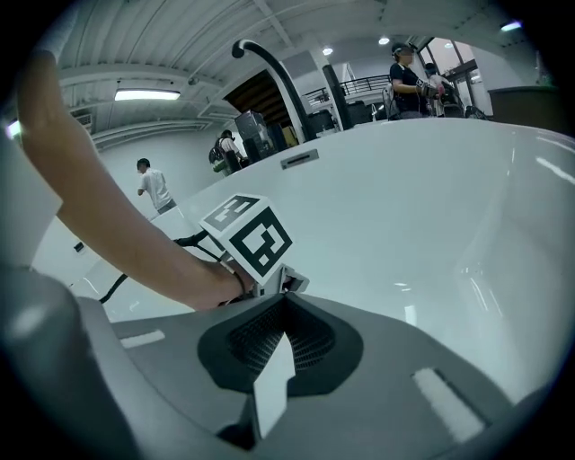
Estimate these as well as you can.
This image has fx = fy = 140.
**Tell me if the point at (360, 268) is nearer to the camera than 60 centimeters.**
Yep.

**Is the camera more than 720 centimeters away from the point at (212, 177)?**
Nope.

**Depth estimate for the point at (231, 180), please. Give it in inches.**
Around 18.1 inches.

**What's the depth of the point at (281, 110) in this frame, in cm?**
Around 324.5 centimeters.

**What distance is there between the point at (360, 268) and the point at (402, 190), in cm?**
Around 25.4 centimeters.

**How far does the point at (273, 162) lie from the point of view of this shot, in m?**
Around 0.378 meters.

